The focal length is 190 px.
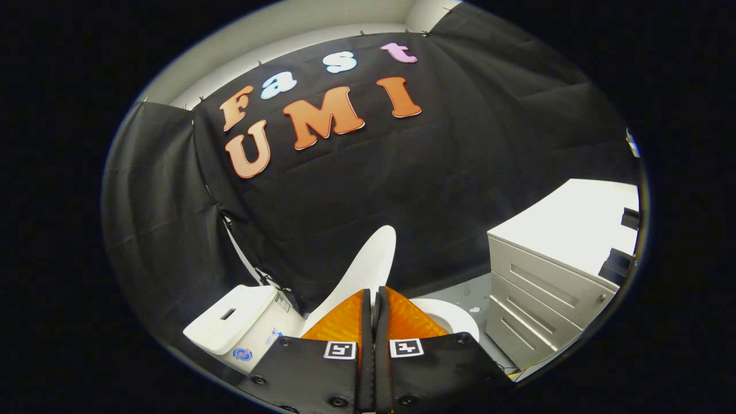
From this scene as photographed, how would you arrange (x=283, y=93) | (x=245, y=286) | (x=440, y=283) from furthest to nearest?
(x=440, y=283)
(x=283, y=93)
(x=245, y=286)

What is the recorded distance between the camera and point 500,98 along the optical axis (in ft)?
2.470

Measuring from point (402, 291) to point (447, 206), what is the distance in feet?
2.426

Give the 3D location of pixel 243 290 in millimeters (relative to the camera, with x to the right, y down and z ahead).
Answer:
(-539, 381, 552)

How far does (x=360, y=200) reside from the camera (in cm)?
102.7

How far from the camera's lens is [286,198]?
103.1 centimetres

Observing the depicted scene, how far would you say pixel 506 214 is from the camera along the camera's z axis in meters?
1.052

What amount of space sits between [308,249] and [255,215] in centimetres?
46.5

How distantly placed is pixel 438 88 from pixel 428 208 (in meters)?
0.899

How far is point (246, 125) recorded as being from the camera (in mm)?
888

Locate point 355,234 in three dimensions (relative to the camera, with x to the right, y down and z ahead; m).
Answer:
(-0.108, 0.167, 1.082)

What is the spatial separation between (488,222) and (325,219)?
1046mm

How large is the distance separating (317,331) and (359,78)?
124.9 centimetres

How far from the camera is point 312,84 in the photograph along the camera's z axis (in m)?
0.833

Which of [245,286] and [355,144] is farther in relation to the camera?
[355,144]

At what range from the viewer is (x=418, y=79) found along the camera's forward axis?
0.855 meters

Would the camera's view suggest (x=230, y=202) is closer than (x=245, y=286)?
No

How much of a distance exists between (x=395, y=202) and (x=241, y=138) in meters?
1.141

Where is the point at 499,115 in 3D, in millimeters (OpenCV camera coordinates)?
(835, -718, 836)

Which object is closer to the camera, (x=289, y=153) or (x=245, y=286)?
(x=245, y=286)

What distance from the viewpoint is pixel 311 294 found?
1.266 m

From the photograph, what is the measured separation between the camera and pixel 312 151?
0.960 meters

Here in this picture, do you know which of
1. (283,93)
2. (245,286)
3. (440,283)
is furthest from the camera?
(440,283)
